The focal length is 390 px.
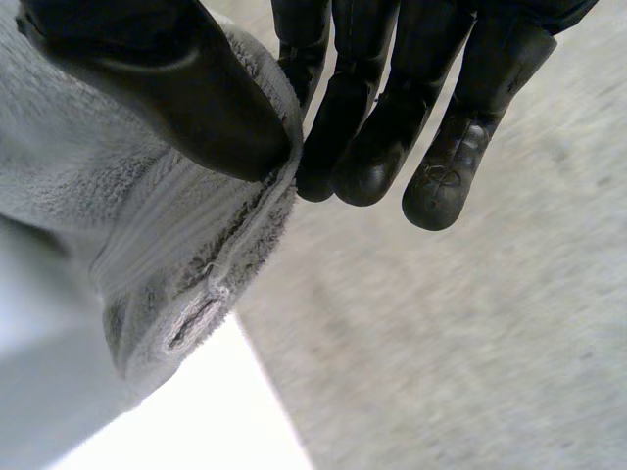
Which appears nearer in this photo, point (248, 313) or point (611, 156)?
point (611, 156)

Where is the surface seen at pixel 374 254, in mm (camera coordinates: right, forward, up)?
(102, 613, -35)

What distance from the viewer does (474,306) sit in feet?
1.895

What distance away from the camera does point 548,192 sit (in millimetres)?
543

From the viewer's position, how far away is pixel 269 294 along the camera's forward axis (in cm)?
66.5

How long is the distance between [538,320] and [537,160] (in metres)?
0.231

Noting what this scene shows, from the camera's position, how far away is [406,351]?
1.995ft

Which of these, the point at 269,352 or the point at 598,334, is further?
the point at 269,352

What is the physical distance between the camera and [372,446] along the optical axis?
63.2cm

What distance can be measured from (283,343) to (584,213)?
49.7 centimetres

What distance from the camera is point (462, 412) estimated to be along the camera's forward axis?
590 millimetres

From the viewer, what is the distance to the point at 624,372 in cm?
53.0

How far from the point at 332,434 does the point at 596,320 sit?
439mm

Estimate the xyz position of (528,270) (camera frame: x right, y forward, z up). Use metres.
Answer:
(0.316, 0.555, -0.056)

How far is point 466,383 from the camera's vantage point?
586mm

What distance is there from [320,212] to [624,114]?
1.444ft

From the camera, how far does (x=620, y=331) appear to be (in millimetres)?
529

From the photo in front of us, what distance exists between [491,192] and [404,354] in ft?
0.926

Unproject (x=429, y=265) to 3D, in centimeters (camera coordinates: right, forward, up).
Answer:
(18.3, 59.1, -5.2)

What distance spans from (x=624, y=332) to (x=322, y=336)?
0.430 meters

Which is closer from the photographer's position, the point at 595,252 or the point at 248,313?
the point at 595,252
